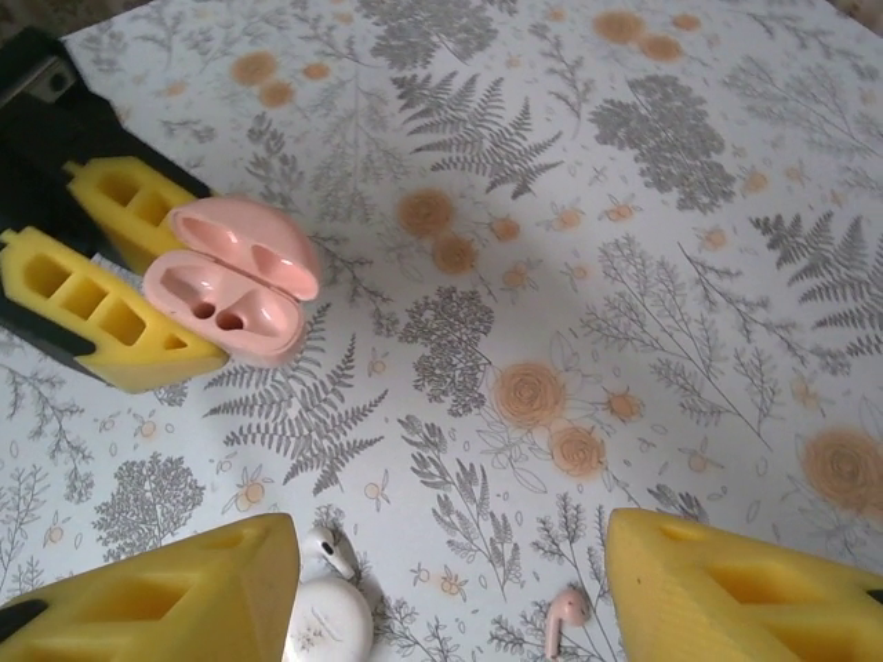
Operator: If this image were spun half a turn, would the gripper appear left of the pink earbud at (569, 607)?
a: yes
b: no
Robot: b
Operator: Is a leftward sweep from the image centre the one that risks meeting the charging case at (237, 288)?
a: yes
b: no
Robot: a
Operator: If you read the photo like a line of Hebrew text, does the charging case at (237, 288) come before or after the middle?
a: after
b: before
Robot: a
